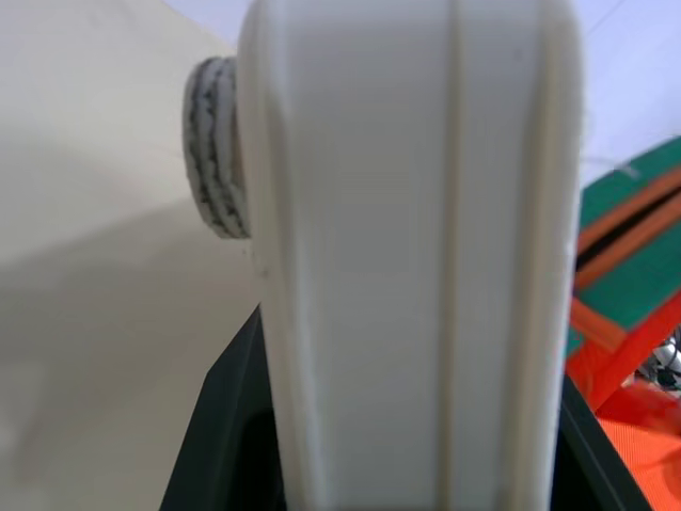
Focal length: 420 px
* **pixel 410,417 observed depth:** 2.3 inches
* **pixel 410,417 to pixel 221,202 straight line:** 1.6 inches
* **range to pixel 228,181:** 2.4 inches
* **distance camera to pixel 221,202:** 2.5 inches
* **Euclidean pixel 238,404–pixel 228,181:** 1.3 inches
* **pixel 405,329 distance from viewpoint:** 2.3 inches
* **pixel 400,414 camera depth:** 2.3 inches
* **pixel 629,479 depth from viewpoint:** 2.4 inches
